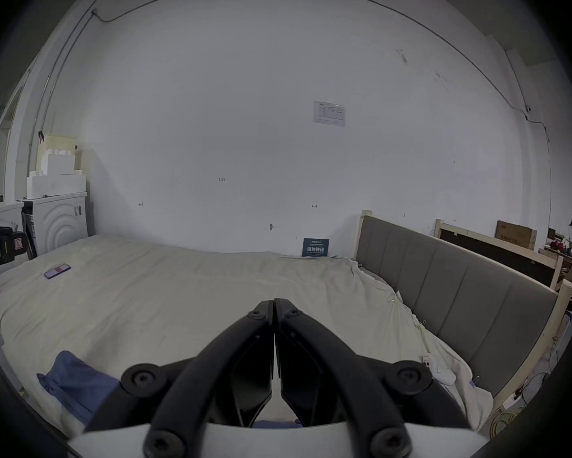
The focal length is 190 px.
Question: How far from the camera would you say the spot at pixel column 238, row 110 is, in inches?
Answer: 40.6in

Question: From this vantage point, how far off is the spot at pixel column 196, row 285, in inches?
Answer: 27.8in

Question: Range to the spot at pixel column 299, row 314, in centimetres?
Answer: 8.6cm

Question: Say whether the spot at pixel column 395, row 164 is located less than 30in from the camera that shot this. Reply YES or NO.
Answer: NO

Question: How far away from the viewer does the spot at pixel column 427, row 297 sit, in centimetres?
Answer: 51.5cm

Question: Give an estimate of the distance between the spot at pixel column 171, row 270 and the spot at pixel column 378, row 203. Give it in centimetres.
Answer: 137.7cm

